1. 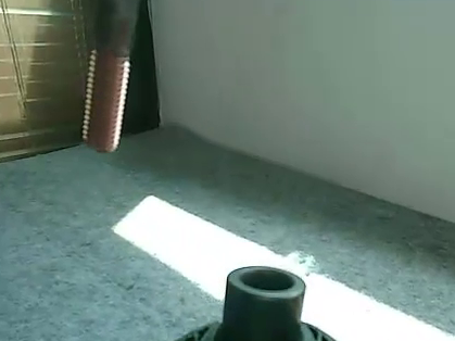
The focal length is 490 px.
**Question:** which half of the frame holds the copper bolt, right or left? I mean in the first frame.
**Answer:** Left

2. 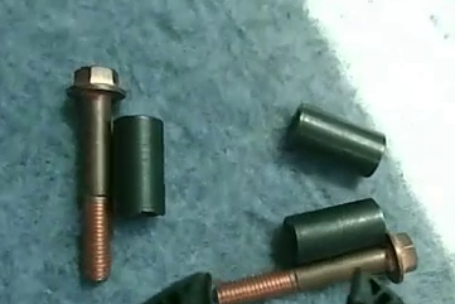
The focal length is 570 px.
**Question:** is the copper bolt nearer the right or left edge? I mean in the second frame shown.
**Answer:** Right

